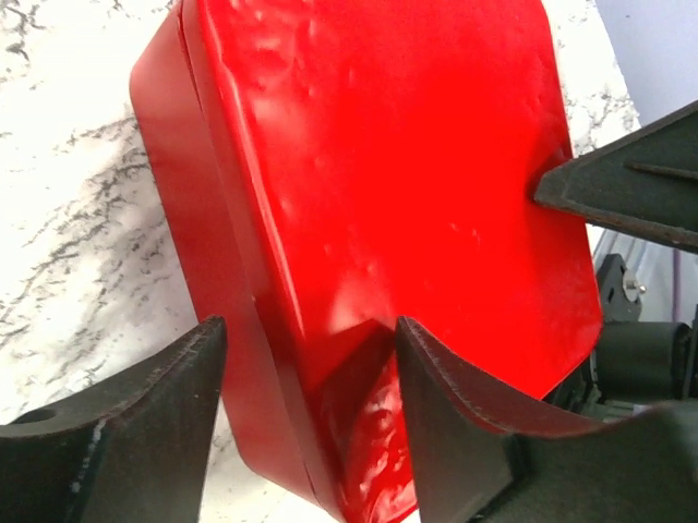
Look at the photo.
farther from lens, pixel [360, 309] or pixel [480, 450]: pixel [360, 309]
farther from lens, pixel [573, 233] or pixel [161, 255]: pixel [573, 233]
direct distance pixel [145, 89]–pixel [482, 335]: 0.148 m
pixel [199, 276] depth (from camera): 0.168 m
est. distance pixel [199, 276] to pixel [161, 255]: 0.019 m
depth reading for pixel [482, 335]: 0.179 m
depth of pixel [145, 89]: 0.157 m
